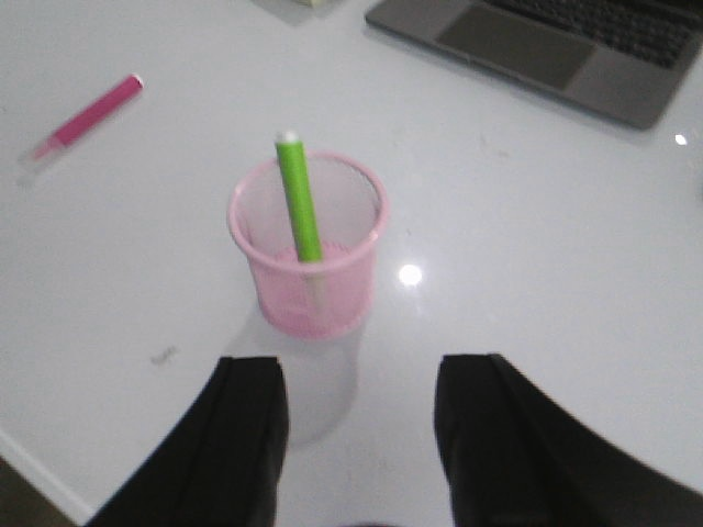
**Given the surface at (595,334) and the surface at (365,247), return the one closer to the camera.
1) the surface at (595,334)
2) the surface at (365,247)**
2

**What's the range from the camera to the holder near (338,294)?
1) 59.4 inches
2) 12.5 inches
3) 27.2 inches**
2

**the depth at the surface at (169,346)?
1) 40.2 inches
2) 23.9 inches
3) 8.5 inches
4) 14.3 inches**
4

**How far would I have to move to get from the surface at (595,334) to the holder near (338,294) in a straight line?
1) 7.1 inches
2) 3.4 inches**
1

